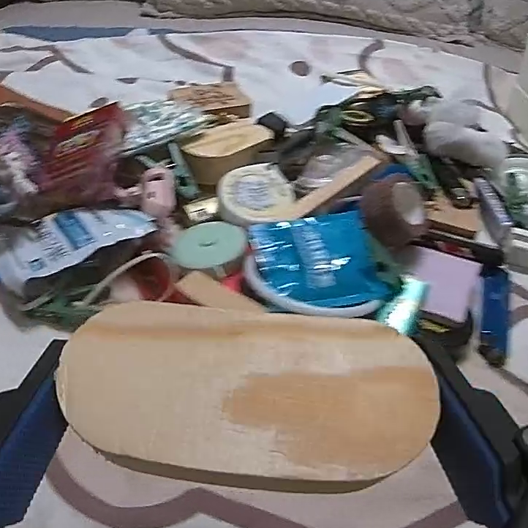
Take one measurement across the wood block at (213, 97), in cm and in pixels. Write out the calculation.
Real size ≈ 8.4 cm
Opposite edges: (169, 94), (251, 101)
Size in the image = sqrt((251 - 169)^2 + (101 - 94)^2) = 82 px
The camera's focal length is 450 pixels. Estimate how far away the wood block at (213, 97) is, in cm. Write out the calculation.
Depth = focal length * real size / size in the image = 450 * 8.4 / 82 = 46.1 cm
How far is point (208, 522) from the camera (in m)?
0.152
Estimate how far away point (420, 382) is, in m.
0.086
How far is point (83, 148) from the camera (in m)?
0.287
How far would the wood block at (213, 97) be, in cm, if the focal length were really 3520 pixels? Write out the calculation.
Depth = focal length * real size / size in the image = 3520 * 8.4 / 82 = 360.6 cm
